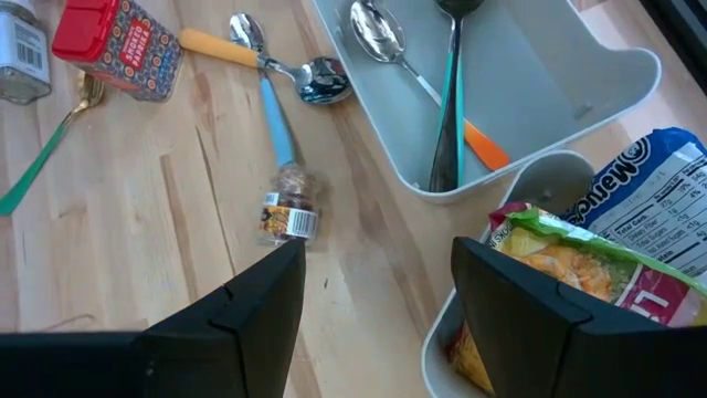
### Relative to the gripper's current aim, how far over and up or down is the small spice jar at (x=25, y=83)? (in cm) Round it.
left by 34, then up by 4

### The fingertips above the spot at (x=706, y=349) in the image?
yes

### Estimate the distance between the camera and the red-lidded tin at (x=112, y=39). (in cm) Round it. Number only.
28

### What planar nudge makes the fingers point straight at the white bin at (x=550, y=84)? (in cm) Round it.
right by 13, then up by 4

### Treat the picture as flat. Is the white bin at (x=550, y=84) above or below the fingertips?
above

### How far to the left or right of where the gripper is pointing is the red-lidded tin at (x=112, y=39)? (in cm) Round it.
left by 20

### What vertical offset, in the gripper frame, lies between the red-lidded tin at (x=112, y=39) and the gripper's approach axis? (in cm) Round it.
up by 7

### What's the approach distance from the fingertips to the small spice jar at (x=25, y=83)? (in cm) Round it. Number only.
28

